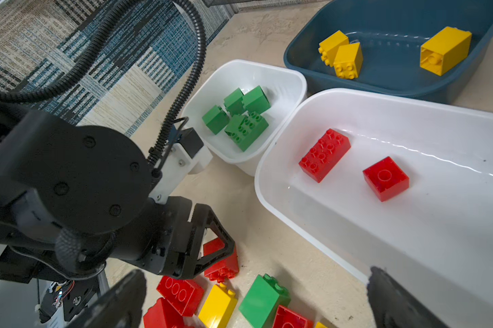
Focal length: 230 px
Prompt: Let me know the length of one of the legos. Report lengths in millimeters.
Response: I'd say 66 mm.

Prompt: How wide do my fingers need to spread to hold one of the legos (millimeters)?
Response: My estimate is 37 mm.

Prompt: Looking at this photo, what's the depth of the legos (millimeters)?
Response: 299 mm, roughly.

